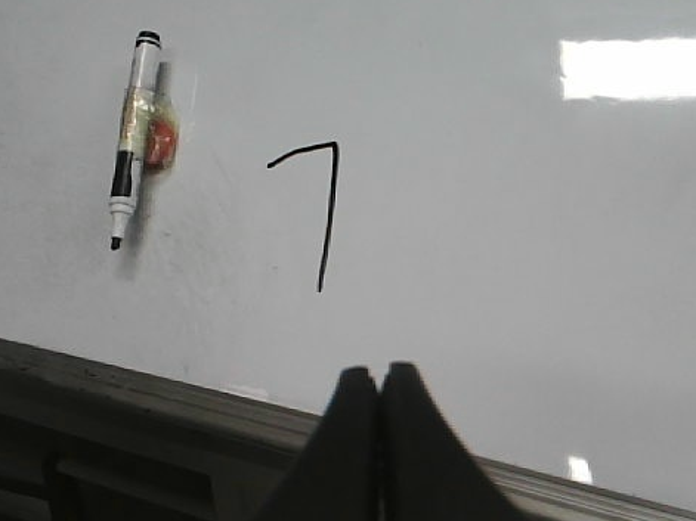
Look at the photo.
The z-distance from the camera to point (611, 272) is 0.324 meters.
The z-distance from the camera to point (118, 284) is 0.435 meters.
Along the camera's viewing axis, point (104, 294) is 0.437 meters out.
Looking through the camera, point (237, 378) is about 0.387 meters away.
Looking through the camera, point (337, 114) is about 0.404 meters away.
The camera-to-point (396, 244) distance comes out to 0.369 meters.
